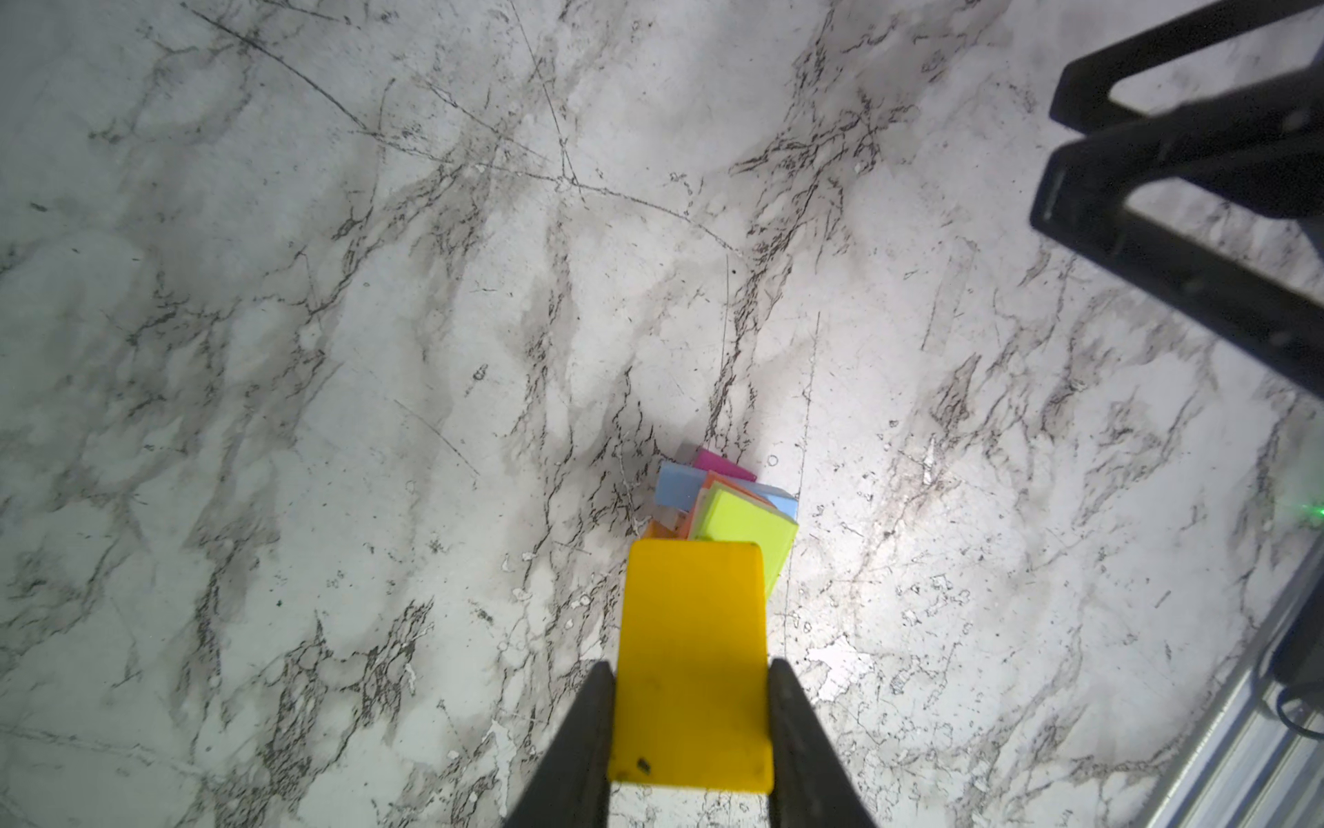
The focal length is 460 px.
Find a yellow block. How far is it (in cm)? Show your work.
Pixel: (691, 665)
Endpoints: (619, 657), (766, 669)
Apparent size = √((766 − 619)² + (669 − 657)²) = 147 px
Real size ≈ 2.9 cm
Distance = focal length × real size / apparent size = 460 × 2.9 / 147 = 9.1 cm
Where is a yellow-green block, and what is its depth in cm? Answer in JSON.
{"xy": [733, 519], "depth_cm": 15.0}
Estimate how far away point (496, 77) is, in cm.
22.7
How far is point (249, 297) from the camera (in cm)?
22.7
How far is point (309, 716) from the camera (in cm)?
23.6
